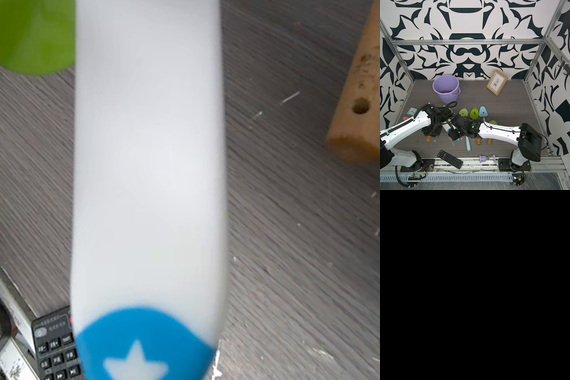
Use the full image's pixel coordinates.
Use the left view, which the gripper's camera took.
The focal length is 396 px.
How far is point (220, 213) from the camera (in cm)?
8.2
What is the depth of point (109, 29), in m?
0.092
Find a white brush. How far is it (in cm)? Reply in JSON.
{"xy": [148, 107], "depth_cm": 8.8}
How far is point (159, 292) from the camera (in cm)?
8.0
